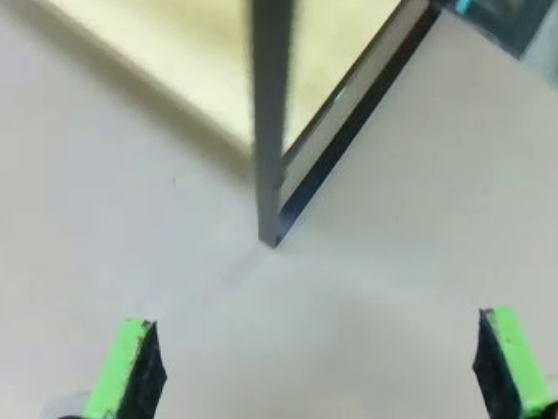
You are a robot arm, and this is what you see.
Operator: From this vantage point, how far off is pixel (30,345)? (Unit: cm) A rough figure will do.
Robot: 35 centimetres
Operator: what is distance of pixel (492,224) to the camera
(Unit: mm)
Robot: 368 millimetres
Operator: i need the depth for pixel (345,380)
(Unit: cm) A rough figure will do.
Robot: 35 centimetres
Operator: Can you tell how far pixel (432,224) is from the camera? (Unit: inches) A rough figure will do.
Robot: 14 inches
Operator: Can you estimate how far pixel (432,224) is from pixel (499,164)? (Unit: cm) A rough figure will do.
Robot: 6 centimetres
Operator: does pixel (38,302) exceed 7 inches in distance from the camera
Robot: Yes
